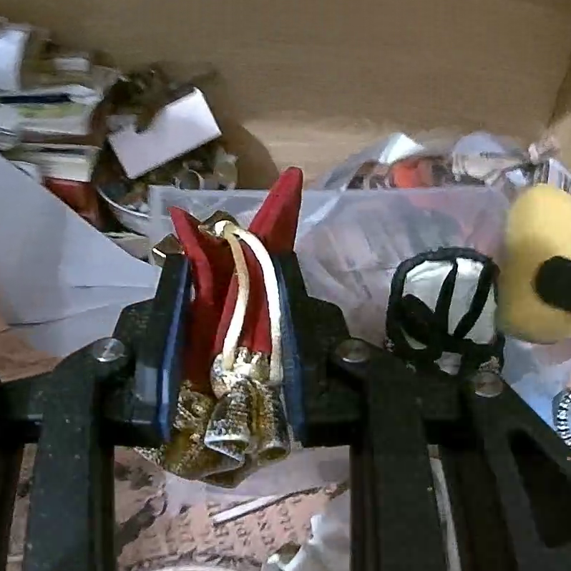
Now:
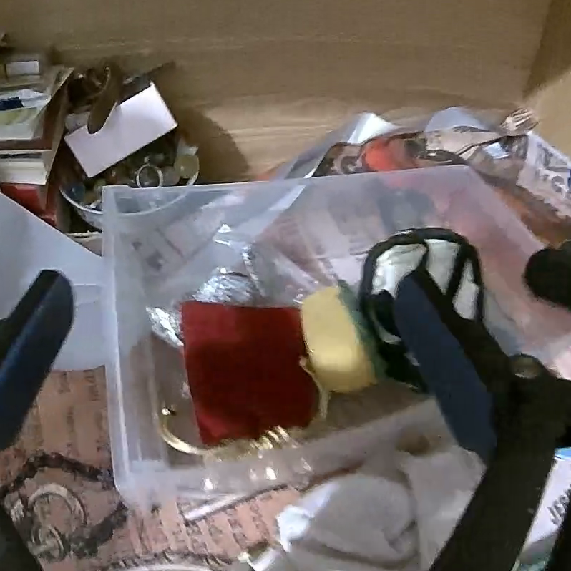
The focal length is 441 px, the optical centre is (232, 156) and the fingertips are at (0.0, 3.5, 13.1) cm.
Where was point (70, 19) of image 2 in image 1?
[119, 21]
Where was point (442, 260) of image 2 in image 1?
[468, 279]
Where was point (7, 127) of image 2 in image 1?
[56, 121]
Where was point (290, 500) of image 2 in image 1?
[320, 503]
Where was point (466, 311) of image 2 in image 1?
[486, 330]
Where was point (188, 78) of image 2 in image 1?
[230, 88]
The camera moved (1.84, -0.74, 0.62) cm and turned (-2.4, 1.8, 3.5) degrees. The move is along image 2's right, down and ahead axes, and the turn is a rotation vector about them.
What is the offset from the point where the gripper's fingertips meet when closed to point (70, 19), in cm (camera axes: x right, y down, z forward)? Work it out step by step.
Same point in image 1: (119, 21)
Lens distortion: too large to triangulate
Depth by eye ≈ 30.9 cm
Right of the camera ≈ -12.4 cm
Down from the camera ≈ -10.4 cm
From the fingertips = (right, down, depth) − fingertips = (-12.4, -10.4, 30.9) − (0.0, 3.5, 13.1) = (-12.4, -13.9, 17.8) cm
Between the fingers? no
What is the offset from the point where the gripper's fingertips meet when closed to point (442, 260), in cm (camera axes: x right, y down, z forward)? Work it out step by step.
Same point in image 1: (468, 279)
Lens distortion: too large to triangulate
Depth by eye ≈ 26.1 cm
Right of the camera ≈ 13.8 cm
Down from the camera ≈ 6.9 cm
From the fingertips = (right, down, depth) − fingertips = (13.8, 6.9, 26.1) − (0.0, 3.5, 13.1) = (13.8, 3.4, 13.0) cm
Between the fingers? no
